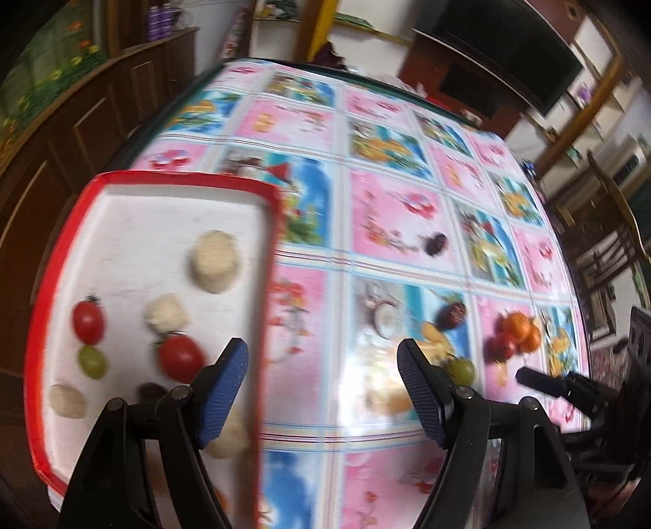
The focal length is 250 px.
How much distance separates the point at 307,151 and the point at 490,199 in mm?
311

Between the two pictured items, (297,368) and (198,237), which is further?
(198,237)

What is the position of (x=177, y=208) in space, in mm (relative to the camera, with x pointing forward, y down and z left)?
(195, -61, 133)

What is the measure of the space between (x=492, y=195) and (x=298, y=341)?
1.329ft

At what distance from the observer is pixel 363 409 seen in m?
0.164

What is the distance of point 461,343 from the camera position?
207 millimetres

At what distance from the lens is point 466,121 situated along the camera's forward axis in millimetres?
495

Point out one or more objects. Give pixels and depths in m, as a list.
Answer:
- red fruit (503, 348): 0.191 m
- dark fruit (435, 243): 0.237 m
- green grape (462, 369): 0.172 m

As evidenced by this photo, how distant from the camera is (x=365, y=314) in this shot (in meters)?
0.198

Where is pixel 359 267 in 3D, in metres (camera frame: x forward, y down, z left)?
(0.216, -0.006, -0.032)

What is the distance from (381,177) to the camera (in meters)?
0.281

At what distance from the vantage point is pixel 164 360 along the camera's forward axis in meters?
0.123

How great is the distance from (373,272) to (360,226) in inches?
1.92

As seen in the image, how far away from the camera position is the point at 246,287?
18.2cm

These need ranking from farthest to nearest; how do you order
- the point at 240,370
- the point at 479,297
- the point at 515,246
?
the point at 515,246, the point at 479,297, the point at 240,370

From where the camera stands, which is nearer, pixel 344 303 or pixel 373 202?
pixel 344 303

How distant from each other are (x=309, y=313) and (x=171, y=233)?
134 millimetres

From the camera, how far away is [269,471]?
0.425 ft
